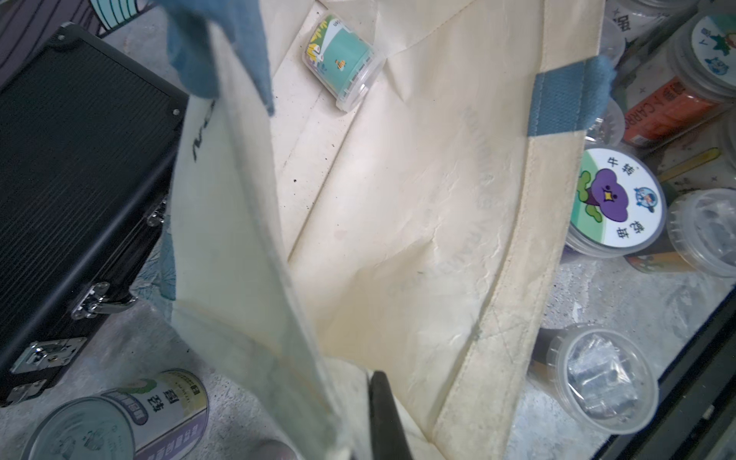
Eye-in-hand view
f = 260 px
The point at <95, 46> sits 10.5 inches from the camera.
From where the picture was taken, the teal label seen at <343, 68> is about 10.5 inches away.
In the real scene, the point at <216, 414> and the teal label seen at <343, 68> are separated by 13.3 inches, point to point.
As for the point at <291, 94> and the point at <459, 135>, the farther away is the point at <291, 94>.
The point at <390, 128> sits 11.8 inches from the camera.
From the viewpoint of this photo, the point at <593, 307> is 10.2 inches away.
Measured in 3D, the distance from the point at <95, 46> to the point at <459, 135> is 15.0 inches.
